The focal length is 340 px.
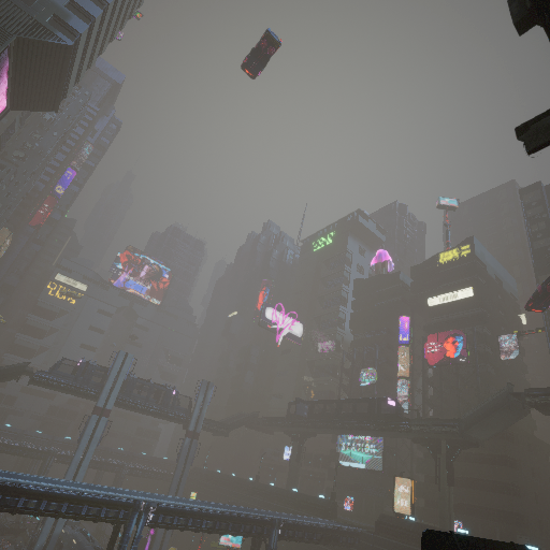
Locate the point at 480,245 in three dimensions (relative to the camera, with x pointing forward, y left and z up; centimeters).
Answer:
(5896, -3581, 496)

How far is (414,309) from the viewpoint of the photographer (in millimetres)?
61530

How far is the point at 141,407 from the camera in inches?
2019

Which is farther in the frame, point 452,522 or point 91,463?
point 91,463

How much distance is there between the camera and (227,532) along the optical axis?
2973cm

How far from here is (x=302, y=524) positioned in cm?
3417

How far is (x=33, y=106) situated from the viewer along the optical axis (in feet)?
121

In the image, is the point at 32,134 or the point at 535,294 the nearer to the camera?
the point at 535,294

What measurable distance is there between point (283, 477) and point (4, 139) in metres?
81.1

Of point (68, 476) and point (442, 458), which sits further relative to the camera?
point (68, 476)

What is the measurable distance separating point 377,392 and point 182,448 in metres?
33.8

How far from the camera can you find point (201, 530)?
2858 centimetres

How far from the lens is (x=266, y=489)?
54187mm

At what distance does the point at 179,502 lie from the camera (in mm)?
28698

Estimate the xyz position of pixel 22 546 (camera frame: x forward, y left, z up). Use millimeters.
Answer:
(46415, 34456, -37171)

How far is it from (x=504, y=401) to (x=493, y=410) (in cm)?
148

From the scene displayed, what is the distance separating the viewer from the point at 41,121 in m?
76.6

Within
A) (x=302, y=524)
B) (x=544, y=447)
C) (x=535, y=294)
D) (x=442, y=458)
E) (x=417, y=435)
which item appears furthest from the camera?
(x=544, y=447)

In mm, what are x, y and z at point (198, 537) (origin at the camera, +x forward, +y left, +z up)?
(60942, 13846, -47869)

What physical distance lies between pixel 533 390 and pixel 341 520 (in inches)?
1156

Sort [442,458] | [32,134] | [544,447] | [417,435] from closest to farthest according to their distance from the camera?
1. [442,458]
2. [417,435]
3. [544,447]
4. [32,134]

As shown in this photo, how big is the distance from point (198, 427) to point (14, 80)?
1913 inches

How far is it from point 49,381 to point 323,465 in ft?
163
